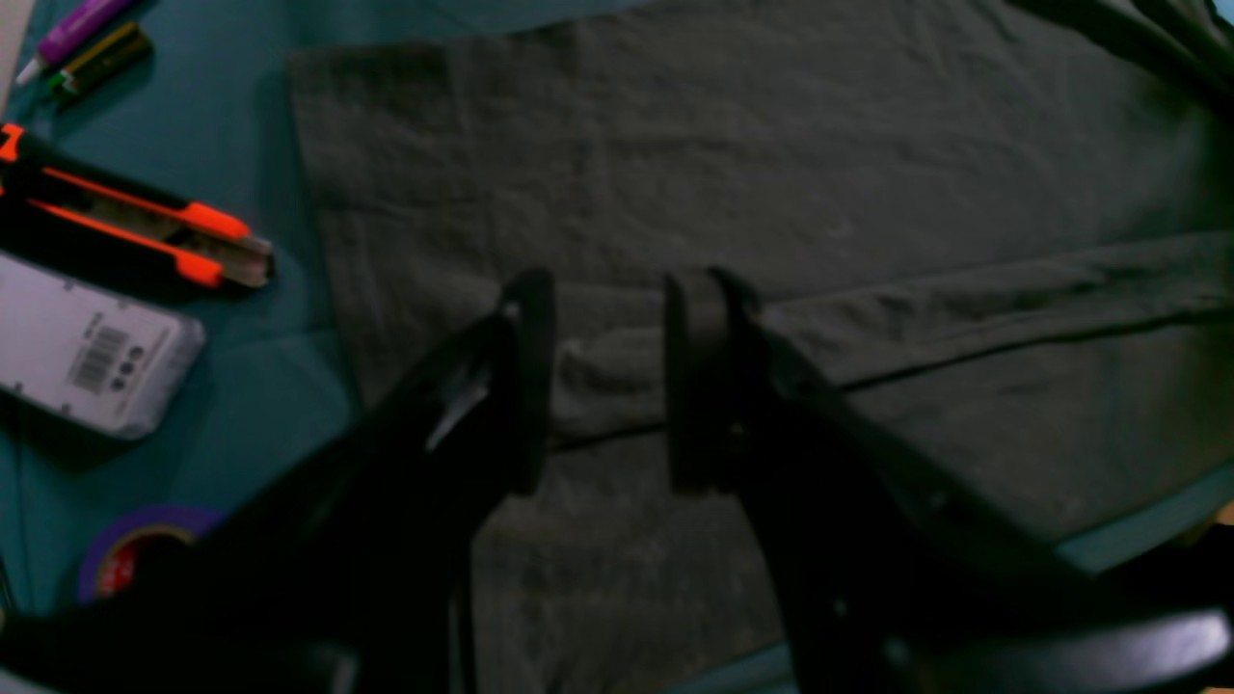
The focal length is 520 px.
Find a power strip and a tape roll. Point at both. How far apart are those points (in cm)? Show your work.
Power strip: pixel (100, 350), depth ≈ 19.0 cm
Tape roll: pixel (156, 531), depth ≈ 18.1 cm
Gap in the image plane ≈ 7.0 cm
Depth gap = 19.0 − 18.1 = 0.9 cm
Total distance = √(gap in the image plane² + depth gap²) = √(7.0² + 0.9²) = 7.1 cm
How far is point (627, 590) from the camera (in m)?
0.201
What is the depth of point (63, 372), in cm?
18.7
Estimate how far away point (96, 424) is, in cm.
18.4
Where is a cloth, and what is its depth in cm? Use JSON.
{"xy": [949, 179], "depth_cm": 26.6}
